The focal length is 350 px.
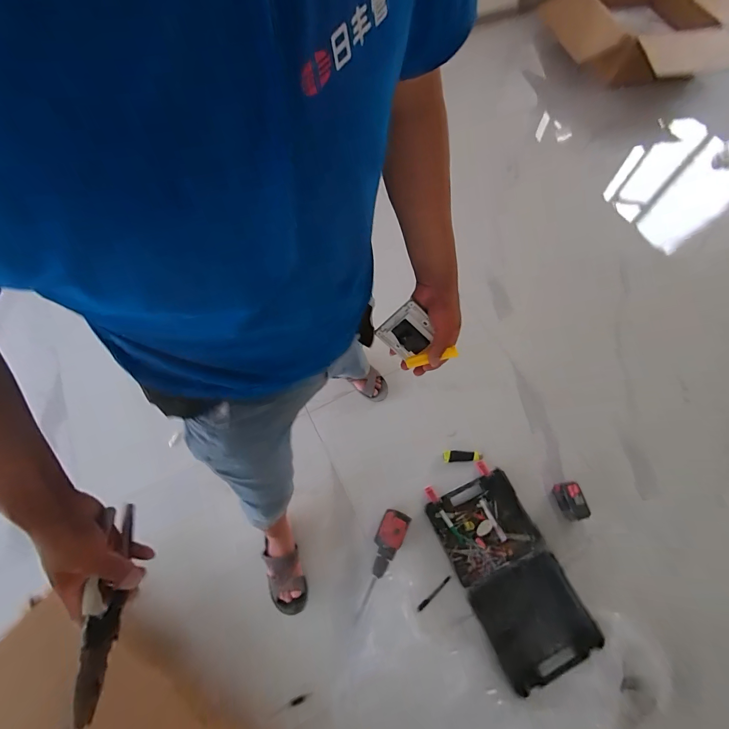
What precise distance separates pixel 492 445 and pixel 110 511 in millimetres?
1124

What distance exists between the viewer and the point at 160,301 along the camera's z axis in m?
0.231

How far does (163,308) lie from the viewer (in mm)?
238

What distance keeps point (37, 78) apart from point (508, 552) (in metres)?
1.304

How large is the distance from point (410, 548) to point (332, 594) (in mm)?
271

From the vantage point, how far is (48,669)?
4.146 feet

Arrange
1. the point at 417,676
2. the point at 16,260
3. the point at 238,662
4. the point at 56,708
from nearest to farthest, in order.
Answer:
the point at 16,260 < the point at 417,676 < the point at 238,662 < the point at 56,708

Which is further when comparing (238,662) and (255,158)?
(238,662)

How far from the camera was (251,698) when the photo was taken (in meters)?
1.017

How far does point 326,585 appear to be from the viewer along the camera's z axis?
1073 mm

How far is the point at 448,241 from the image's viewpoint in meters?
0.489

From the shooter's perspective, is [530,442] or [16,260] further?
[530,442]

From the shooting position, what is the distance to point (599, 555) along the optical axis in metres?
1.076

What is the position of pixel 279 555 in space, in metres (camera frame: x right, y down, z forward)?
(-0.256, 0.573, 1.067)

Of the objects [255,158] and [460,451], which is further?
[460,451]

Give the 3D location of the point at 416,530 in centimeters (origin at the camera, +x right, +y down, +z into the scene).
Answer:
(16.8, 53.3, 113.8)

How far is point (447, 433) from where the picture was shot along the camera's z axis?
127.3cm

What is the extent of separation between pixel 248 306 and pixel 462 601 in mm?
1146

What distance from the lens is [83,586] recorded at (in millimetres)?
386

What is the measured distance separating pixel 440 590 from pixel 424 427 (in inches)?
19.66

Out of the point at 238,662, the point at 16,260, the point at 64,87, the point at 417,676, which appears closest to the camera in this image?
the point at 64,87

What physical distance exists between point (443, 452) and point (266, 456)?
77.3 cm

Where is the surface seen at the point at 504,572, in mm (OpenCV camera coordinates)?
(426, 634, 1081)
